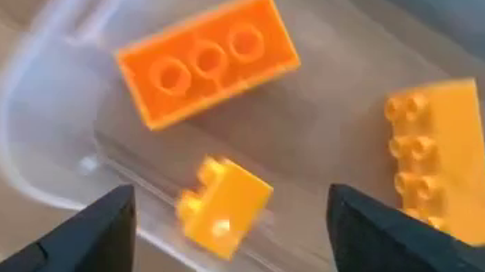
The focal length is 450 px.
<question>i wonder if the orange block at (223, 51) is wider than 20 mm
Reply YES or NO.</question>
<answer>YES</answer>
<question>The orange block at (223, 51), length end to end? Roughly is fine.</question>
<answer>approximately 64 mm</answer>
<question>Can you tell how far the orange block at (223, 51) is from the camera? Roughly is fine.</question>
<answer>approximately 174 mm</answer>
